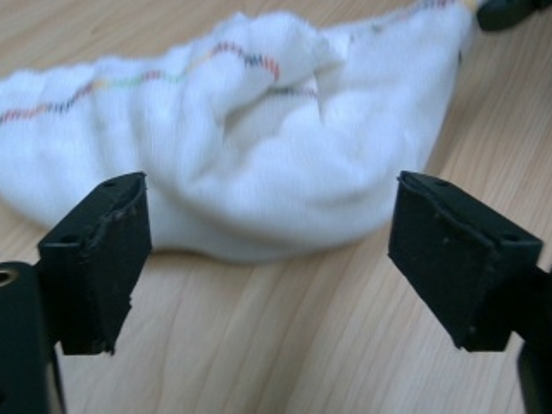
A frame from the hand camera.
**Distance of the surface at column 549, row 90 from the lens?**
Close to 22.3 centimeters.

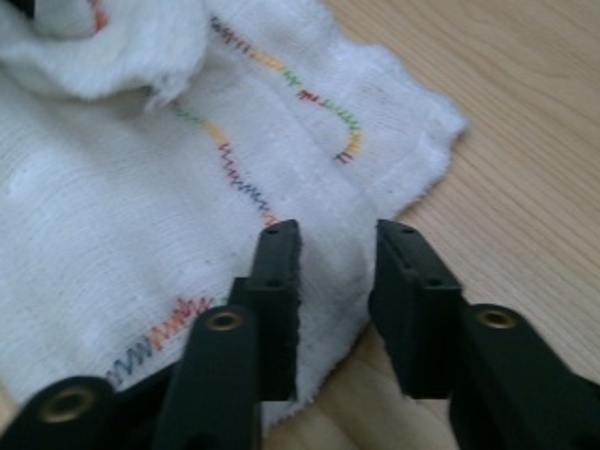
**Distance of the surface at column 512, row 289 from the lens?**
Close to 11.6 centimeters.

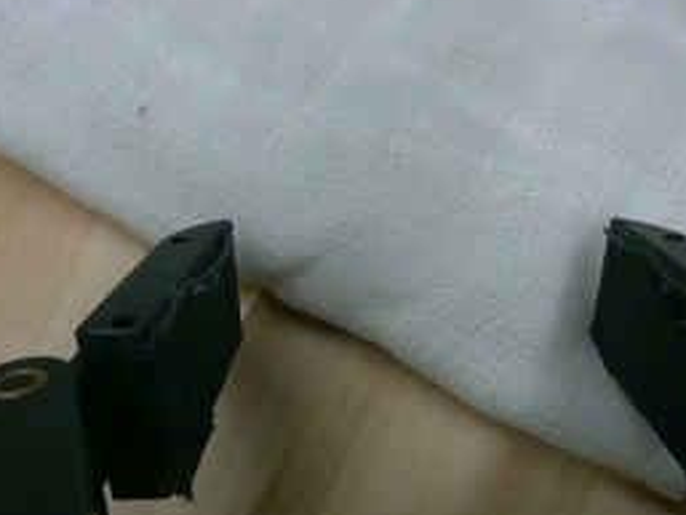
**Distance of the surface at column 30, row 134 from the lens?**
Close to 13.8 centimeters.

